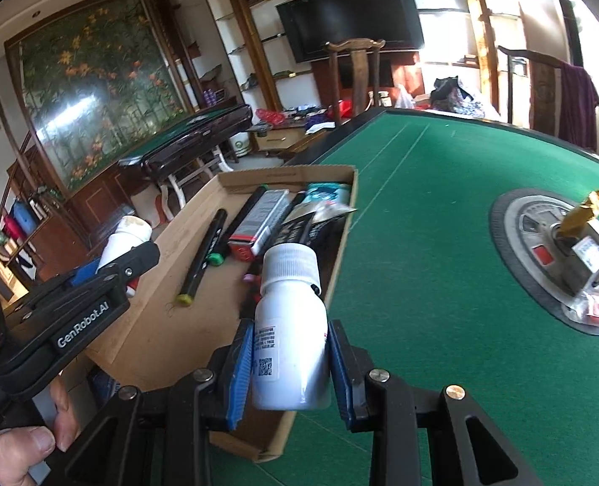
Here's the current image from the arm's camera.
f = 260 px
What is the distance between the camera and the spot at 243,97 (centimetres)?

~268 centimetres

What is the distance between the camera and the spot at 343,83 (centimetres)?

~213 centimetres

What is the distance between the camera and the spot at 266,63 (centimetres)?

~234 centimetres

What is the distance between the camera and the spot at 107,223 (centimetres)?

~144 centimetres

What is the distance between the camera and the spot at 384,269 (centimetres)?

~22 centimetres

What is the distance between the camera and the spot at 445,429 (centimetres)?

~5 centimetres

